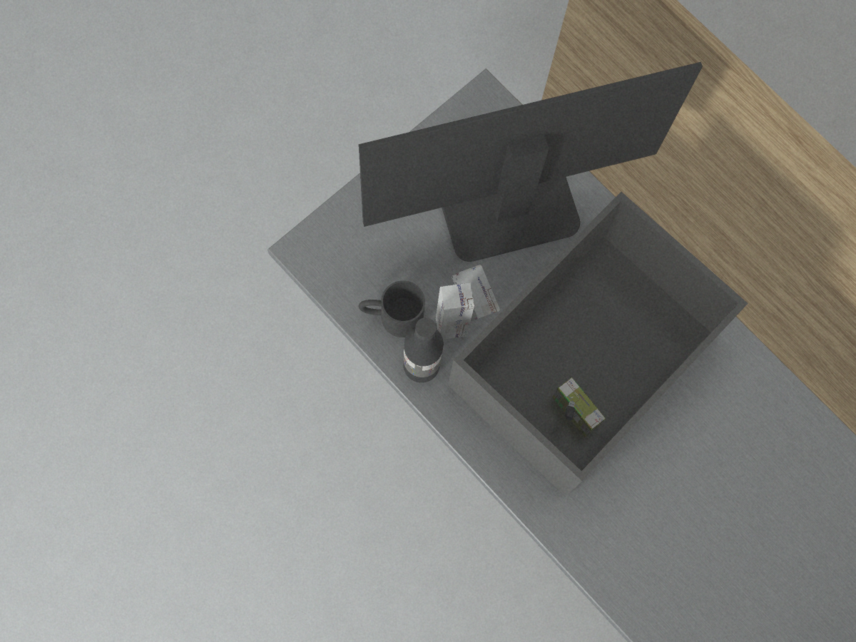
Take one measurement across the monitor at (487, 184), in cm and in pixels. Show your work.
True size ≈ 50.2 cm
Endpoints: (362, 215), (661, 143)
Size in the image = sqrt((661 - 362)^2 + (215 - 143)^2) = 308 px
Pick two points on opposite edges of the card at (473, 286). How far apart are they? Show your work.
True size ≈ 8.4 cm
Endpoints: (466, 270), (485, 315)
Size in the image = sqrt((485 - 466)^2 + (315 - 270)^2) = 49 px
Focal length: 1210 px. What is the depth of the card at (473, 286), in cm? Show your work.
Distance from the camera = focal length * true size / size in the image = 1210 * 8.4 / 49 = 207.4 cm
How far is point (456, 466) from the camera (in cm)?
255.7
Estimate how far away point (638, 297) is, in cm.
202.3
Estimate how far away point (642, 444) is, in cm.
195.9
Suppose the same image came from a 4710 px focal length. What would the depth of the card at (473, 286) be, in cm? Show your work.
Distance from the camera = focal length * true size / size in the image = 4710 * 8.4 / 49 = 807.4 cm
